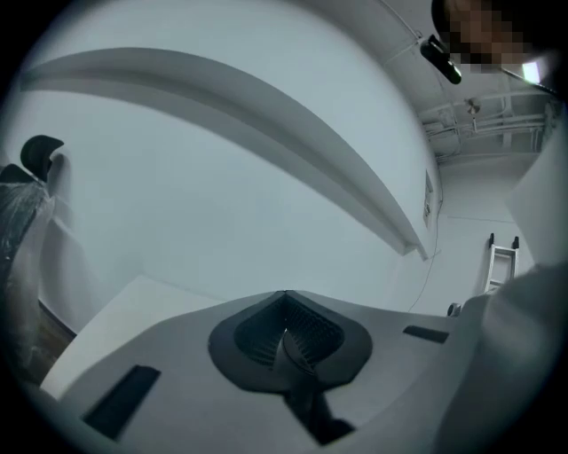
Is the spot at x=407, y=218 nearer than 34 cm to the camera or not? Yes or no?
No
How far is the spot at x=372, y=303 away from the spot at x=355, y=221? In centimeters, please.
It's about 80.2 cm.
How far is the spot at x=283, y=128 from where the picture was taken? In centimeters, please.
47.2 cm.
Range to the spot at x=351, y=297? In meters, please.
Maybe 0.769 m.
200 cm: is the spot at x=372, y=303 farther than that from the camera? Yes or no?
No
